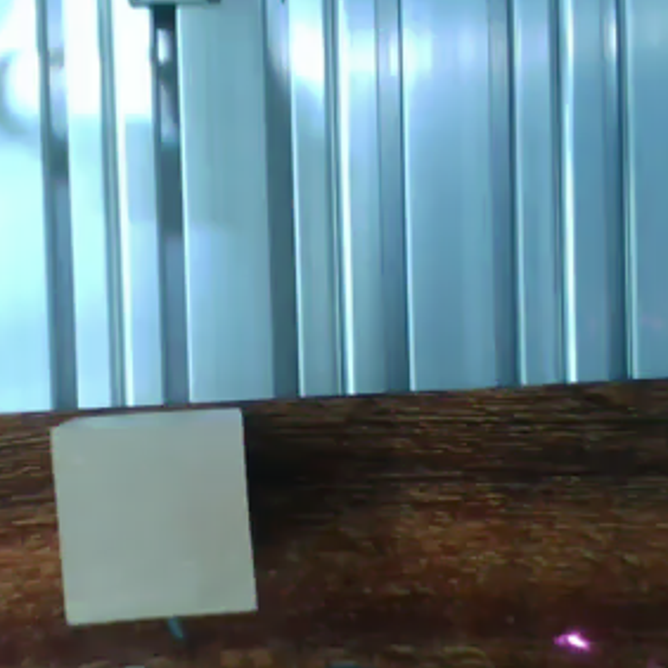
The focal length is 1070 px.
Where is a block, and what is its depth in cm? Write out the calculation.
Location: (150, 484)
Endpoints: (145, 412), (161, 617)
Span in the image = sqrt((161 - 145)^2 + (617 - 412)^2) = 206 px
Actual span: about 6.2 cm
Depth = focal length * actual span / span in the image = 1070 * 6.2 / 206 = 32.2 cm
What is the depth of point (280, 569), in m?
0.378
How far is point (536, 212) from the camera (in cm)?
38.0
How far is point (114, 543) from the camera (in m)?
0.319
